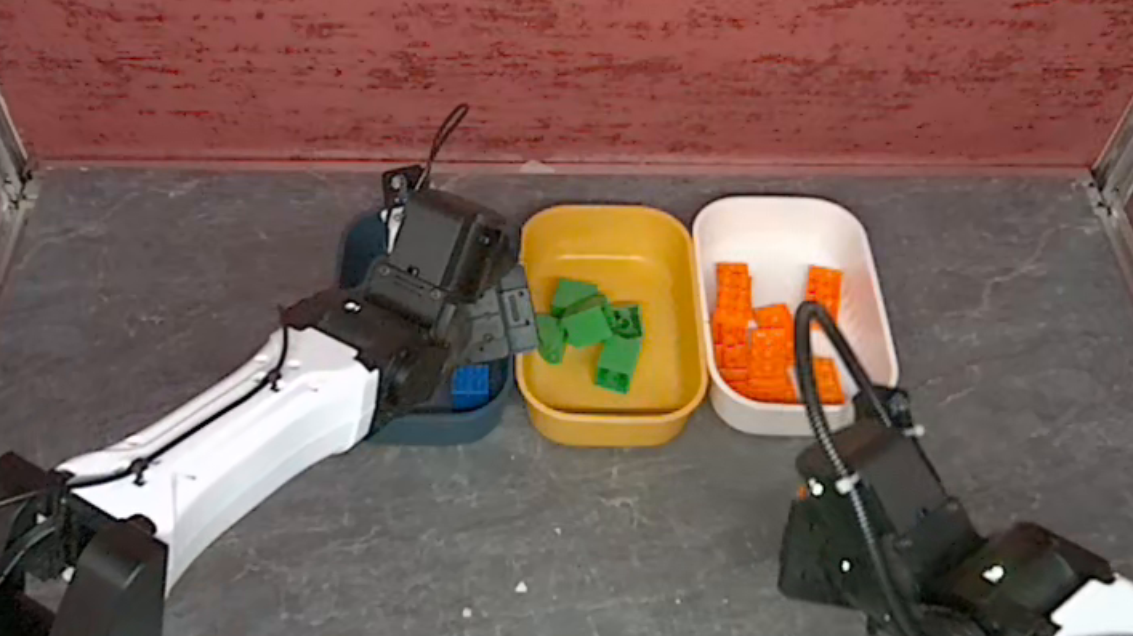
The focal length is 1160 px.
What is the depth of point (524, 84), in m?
1.185
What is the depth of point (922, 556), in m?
0.635
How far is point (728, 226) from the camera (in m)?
1.121
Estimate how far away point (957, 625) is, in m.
0.588
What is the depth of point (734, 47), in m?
1.142
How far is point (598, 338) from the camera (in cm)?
105.9
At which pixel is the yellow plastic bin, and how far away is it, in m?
(641, 257), 1.139 m
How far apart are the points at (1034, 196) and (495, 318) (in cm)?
69.2
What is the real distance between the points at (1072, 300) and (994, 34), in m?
0.271
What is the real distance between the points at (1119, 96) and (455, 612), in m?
0.849
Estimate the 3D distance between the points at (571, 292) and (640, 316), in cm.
7.0
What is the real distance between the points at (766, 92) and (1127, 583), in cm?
70.9
